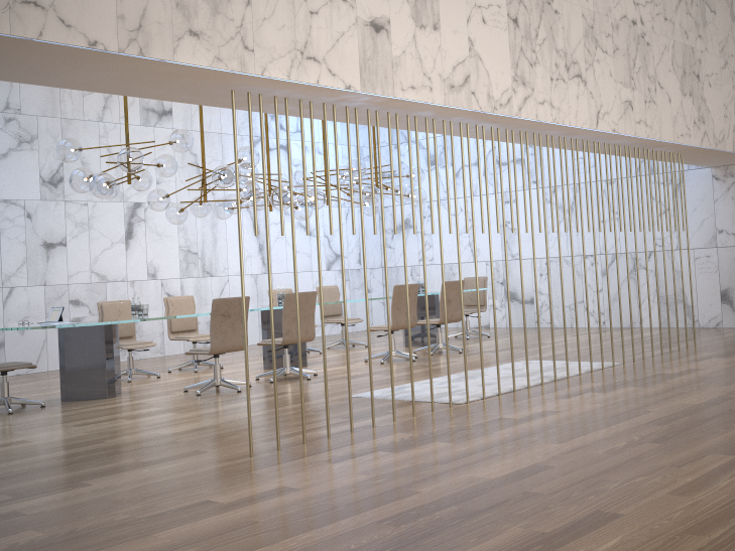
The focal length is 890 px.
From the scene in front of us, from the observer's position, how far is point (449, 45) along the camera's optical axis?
7301mm

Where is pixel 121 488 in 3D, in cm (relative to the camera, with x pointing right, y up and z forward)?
(-144, -124, 530)

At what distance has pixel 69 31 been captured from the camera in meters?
4.81

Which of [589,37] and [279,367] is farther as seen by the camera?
[279,367]

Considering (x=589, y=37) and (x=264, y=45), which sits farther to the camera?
(x=589, y=37)

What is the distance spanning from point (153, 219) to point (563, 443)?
10.1m

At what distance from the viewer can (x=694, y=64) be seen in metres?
11.0

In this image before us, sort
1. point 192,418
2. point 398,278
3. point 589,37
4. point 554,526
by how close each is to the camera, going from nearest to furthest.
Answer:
point 554,526, point 192,418, point 589,37, point 398,278

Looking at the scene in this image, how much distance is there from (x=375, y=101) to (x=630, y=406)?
3.13 m

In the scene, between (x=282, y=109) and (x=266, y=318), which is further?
(x=266, y=318)

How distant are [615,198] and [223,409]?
29.4ft

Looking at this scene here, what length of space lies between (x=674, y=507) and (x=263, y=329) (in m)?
7.92

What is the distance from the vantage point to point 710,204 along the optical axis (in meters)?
13.8

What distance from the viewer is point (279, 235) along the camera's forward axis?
16.5 metres

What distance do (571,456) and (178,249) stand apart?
10.5m

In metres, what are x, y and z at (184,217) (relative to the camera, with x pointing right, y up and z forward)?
(-2.32, 0.74, 11.33)

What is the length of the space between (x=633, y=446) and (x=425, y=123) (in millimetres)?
3232

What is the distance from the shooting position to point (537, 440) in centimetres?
595

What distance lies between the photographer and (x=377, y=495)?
4.77 meters

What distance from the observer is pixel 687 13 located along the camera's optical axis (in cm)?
1090

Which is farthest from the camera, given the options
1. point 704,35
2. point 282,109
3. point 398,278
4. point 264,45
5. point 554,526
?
point 398,278

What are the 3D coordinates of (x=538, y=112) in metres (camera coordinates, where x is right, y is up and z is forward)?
(1.60, 1.53, 8.27)

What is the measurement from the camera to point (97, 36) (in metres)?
4.94
